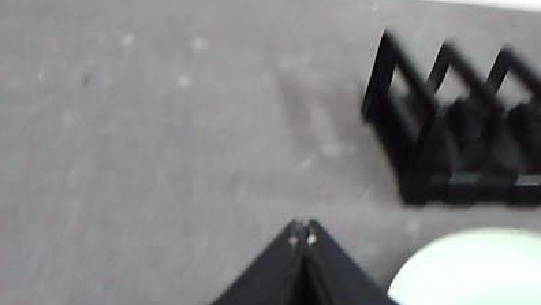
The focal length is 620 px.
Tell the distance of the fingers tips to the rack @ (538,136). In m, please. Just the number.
0.370

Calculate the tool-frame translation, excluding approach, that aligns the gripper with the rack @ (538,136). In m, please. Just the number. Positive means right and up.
(0.174, -0.103)

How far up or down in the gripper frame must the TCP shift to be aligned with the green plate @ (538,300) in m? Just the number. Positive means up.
-0.152

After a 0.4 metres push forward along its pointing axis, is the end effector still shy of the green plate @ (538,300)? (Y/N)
N.

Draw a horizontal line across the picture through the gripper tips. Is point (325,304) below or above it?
Below.

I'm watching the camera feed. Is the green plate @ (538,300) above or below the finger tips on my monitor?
Below.

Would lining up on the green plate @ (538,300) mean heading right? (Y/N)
Y.

